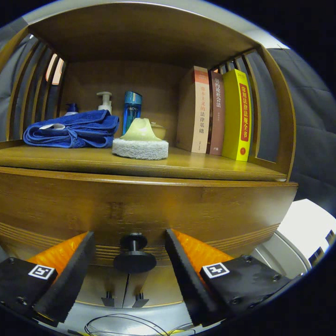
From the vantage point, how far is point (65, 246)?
89 millimetres

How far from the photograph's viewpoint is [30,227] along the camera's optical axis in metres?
0.105

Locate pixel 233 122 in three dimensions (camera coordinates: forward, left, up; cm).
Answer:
(33.9, -17.0, 12.5)

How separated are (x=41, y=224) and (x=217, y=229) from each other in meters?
0.205

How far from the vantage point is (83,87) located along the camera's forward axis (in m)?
0.398

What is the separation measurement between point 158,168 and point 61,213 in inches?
4.38

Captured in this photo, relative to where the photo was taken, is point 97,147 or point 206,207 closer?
point 206,207

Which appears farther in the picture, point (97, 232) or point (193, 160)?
point (193, 160)

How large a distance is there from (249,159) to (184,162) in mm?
225

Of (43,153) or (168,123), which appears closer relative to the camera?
(43,153)

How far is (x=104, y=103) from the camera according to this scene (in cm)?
40.6

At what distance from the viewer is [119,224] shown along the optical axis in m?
0.133

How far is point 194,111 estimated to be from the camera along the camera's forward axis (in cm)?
35.7

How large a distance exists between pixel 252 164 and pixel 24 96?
552mm

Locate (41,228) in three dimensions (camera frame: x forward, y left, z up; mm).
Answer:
(110, 131, -76)

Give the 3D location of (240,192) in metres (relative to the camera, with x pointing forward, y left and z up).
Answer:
(0.165, -0.087, -0.031)

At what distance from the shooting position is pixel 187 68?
476 mm

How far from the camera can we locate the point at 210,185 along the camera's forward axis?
151 mm

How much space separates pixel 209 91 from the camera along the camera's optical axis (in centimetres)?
35.2

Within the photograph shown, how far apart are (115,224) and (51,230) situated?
0.242 feet

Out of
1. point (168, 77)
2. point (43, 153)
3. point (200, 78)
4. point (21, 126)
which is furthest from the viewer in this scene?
point (168, 77)

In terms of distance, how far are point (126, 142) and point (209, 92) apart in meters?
0.311

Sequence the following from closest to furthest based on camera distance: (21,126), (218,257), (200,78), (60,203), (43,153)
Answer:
(218,257) → (60,203) → (43,153) → (21,126) → (200,78)
